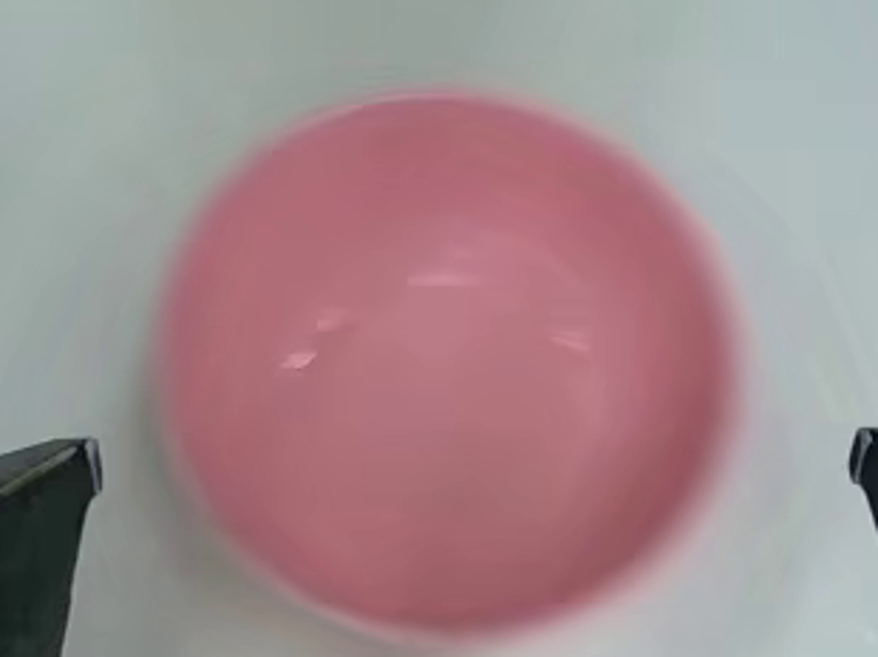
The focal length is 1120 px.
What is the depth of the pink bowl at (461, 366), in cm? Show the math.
Real size ≈ 13.1 cm
Endpoints: (161, 307), (722, 419)
Apparent size = √((722 - 161)² + (419 - 307)²) = 572 px
Distance from the camera = focal length · real size / apparent size = 1120 · 13.1 / 572 = 25.7 cm
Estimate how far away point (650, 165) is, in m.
0.325
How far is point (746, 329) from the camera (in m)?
0.308
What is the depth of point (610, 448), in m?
0.274
